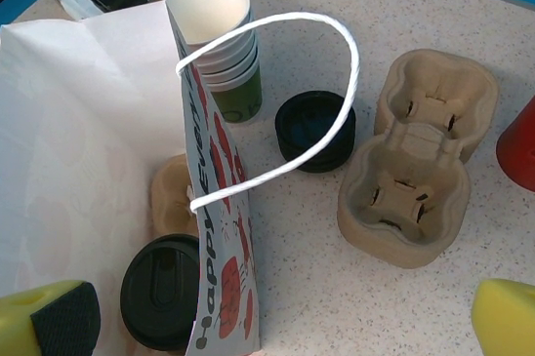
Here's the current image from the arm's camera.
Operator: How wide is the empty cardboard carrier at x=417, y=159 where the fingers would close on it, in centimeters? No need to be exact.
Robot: ~9 cm
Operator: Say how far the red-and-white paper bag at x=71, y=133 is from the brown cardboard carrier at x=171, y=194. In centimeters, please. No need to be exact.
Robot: ~14 cm
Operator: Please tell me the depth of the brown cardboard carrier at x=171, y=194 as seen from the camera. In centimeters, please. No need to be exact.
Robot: ~43 cm
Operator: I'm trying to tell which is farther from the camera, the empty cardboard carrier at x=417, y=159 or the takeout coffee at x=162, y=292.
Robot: The empty cardboard carrier
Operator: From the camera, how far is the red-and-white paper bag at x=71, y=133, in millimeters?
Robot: ~305 mm
